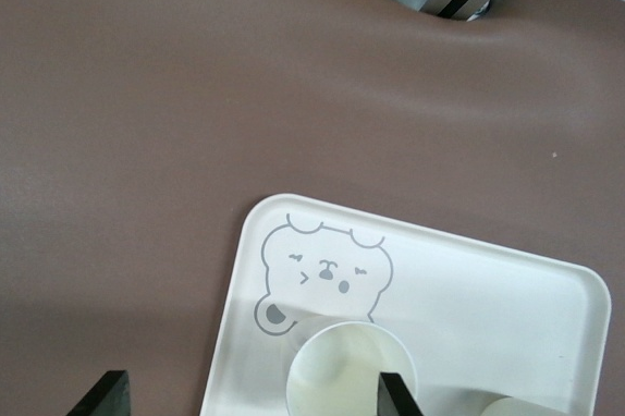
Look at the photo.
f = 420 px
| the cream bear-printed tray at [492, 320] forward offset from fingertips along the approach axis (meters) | 0.172 |
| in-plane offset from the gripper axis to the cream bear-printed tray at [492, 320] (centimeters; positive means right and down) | 18.1, 2.1 |
